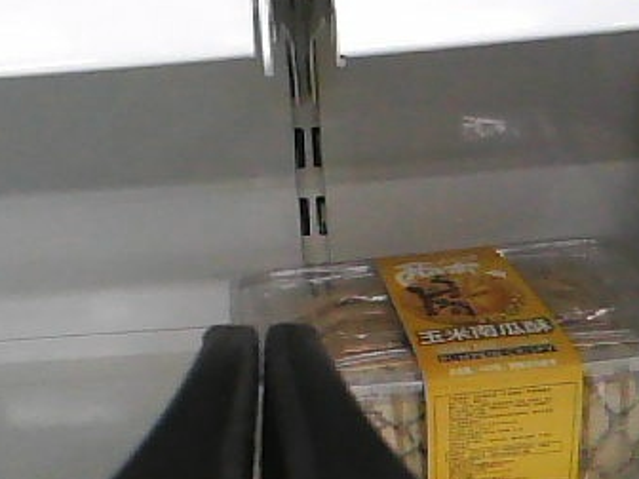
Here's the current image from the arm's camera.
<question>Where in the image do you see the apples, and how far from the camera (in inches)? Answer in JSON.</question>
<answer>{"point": null, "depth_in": null}</answer>
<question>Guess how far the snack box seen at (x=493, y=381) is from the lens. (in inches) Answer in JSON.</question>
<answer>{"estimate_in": 17.4}</answer>
